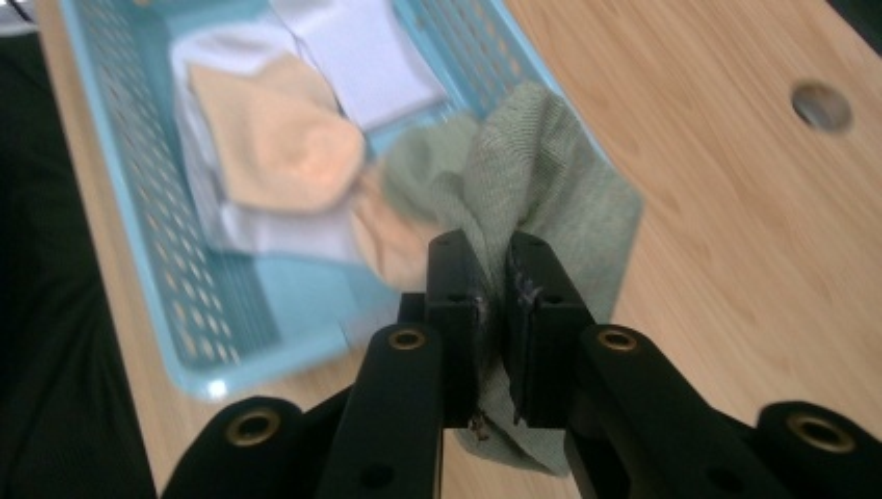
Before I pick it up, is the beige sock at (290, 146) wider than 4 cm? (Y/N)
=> Y
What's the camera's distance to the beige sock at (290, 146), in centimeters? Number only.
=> 27.6
